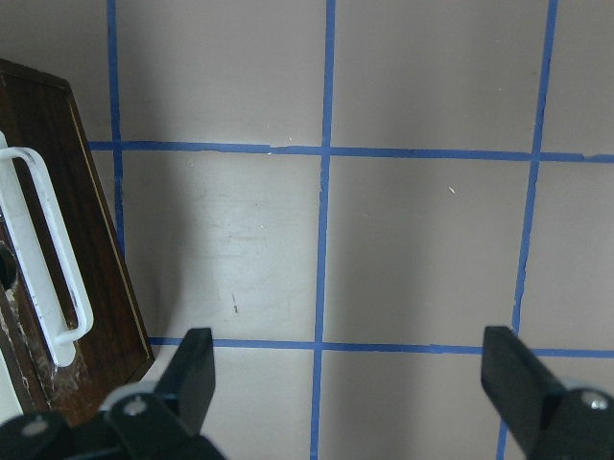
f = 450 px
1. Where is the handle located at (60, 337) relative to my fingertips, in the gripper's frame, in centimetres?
left: 22.8 / down: 9.6 / forward: 19.4
